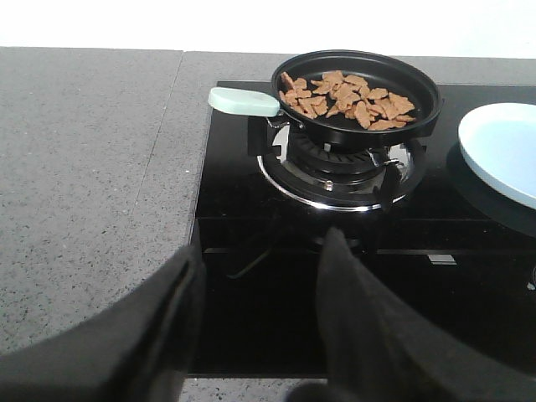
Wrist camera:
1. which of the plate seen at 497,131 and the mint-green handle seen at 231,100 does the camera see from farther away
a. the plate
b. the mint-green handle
a
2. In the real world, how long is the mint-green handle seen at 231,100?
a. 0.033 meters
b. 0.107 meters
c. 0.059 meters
c
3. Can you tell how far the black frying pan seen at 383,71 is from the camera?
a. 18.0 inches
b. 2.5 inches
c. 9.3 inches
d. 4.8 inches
a
